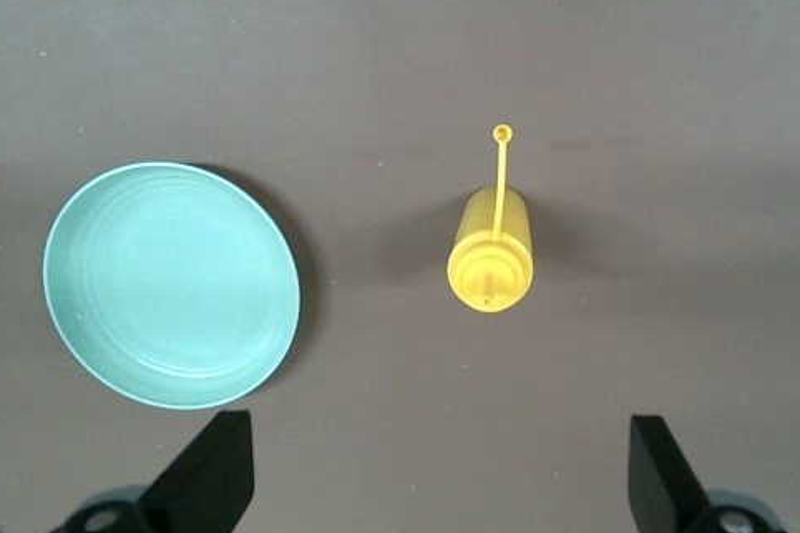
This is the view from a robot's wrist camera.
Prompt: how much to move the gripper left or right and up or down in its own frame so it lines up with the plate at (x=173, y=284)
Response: Left 9.3 in and down 2.0 in.

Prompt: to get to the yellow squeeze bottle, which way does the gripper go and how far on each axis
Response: Right 0.5 in, up 0.1 in and forward 7.2 in.

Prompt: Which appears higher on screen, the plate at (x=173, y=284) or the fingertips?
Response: The plate at (x=173, y=284).

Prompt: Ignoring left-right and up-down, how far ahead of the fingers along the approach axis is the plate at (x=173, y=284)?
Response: 13.5 in.

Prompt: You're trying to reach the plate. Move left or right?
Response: Left.

